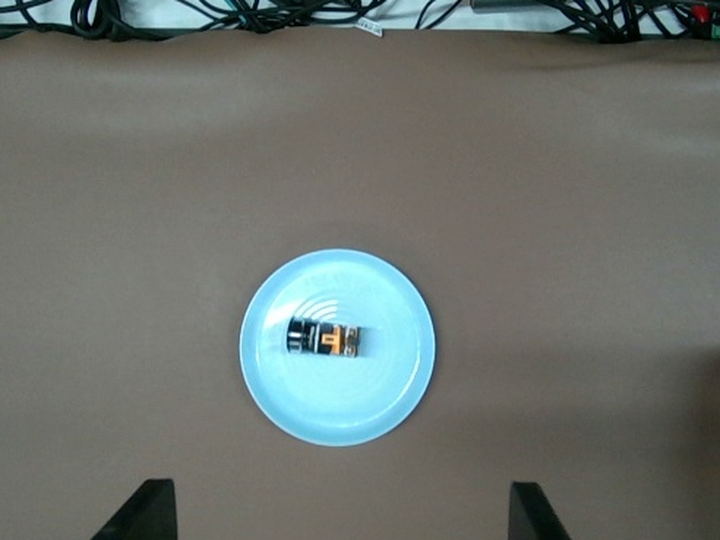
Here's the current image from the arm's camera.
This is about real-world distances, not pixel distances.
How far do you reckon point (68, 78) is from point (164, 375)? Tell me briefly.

The distance from point (68, 78) to point (164, 375) is 32.3 centimeters.

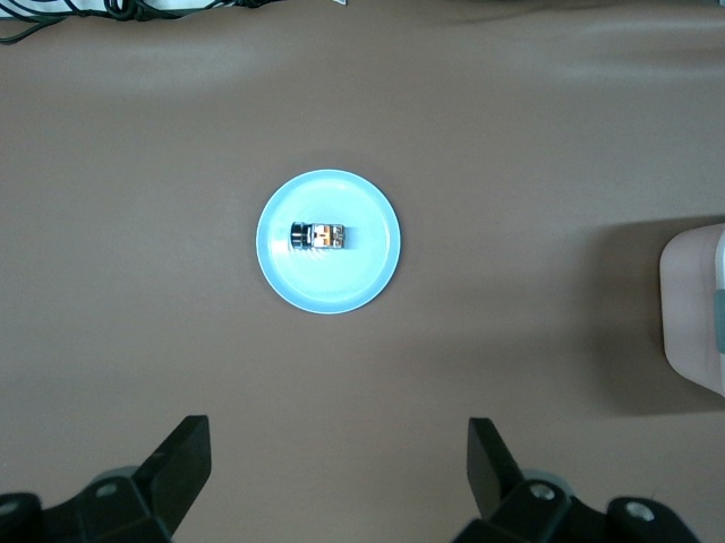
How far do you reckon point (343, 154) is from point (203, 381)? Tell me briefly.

The distance from point (343, 154) to point (203, 381) is 35.9 centimeters.

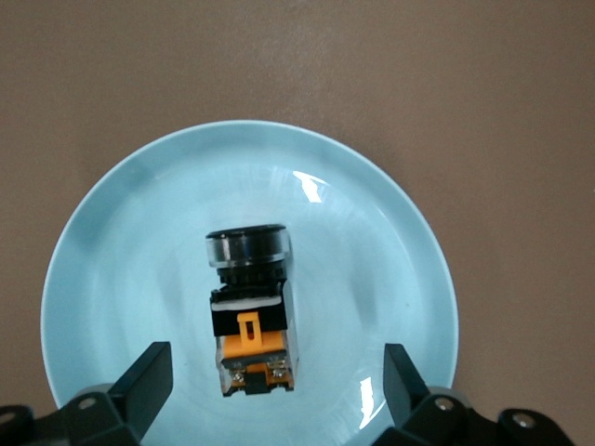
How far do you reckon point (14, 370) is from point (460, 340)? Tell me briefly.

The distance from point (14, 370) to point (460, 340) is 22.7 centimeters.

